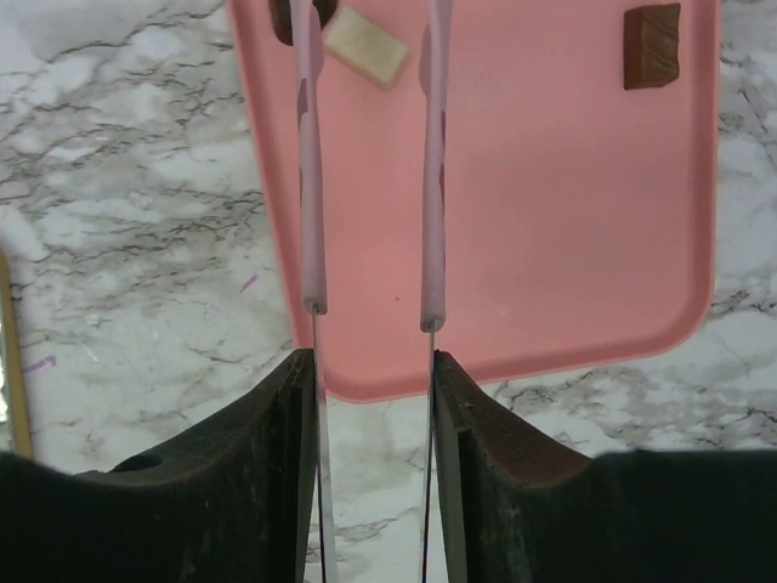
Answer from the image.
1. Suppose I mirror this picture across its horizontal axis. Would the pink tray seen at 582,169 then appear on the left or right?
Right
2. After a pan to centre the pink tray seen at 582,169 that stops halfway, on which side of centre does the pink tray seen at 582,169 remain, left or right?
Right
